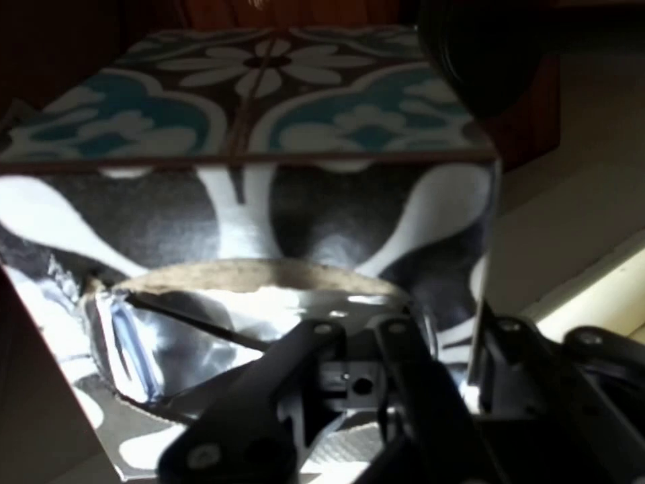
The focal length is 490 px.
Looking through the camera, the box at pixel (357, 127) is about 11.6 cm away.
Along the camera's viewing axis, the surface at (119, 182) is 10.5 cm out.
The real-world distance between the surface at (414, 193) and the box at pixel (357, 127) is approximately 2.4 cm.
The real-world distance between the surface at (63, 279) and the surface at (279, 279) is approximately 5.0 cm.
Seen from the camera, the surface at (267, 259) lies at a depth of 11.5 cm.
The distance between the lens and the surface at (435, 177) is 10.1 cm.
